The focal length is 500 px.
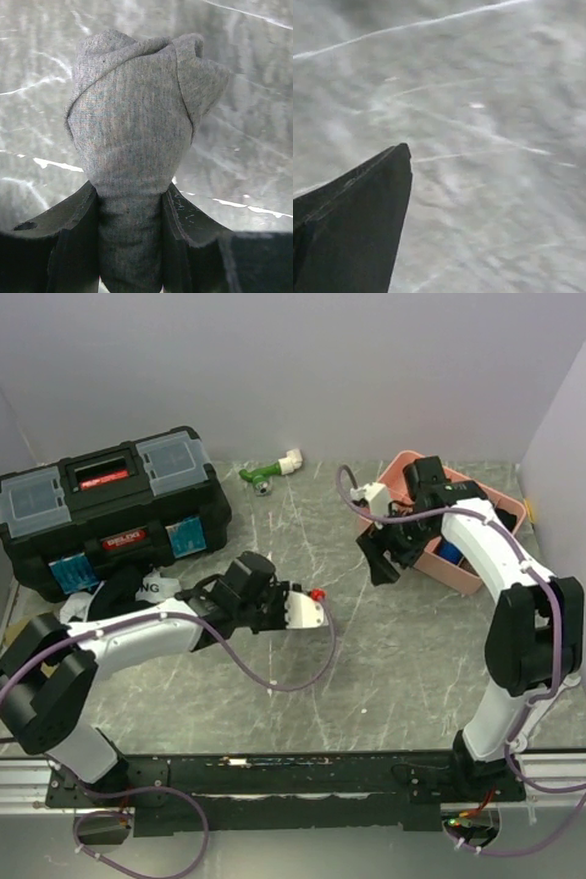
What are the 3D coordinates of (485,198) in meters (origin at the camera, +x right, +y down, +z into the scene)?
(0.027, 0.030, 0.293)

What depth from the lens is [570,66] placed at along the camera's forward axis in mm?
243

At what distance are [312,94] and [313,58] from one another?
2.1 centimetres

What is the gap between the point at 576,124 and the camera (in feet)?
0.841

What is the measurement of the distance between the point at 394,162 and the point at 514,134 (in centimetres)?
14.2

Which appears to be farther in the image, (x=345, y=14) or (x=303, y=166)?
(x=303, y=166)

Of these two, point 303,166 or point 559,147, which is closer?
point 559,147

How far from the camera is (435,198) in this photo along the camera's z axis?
0.303 m

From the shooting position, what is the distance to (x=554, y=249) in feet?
0.969

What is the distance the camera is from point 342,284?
10.7 centimetres

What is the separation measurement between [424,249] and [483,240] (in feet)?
0.126

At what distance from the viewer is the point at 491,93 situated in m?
0.263

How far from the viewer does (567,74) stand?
246mm

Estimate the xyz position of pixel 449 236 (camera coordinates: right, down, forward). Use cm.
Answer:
(0.7, 5.4, 31.3)

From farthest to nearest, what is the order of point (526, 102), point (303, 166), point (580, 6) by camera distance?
point (303, 166) > point (526, 102) > point (580, 6)

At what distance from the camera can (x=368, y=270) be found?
0.400 feet

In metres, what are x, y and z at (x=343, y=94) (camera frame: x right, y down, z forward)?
(-0.051, -0.029, 0.289)

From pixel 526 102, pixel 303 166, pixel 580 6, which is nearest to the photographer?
pixel 580 6

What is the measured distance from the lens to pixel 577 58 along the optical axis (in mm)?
240

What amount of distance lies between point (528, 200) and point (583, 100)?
0.069 m

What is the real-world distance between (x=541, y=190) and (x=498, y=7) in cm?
10.5

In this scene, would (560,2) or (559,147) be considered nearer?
(560,2)
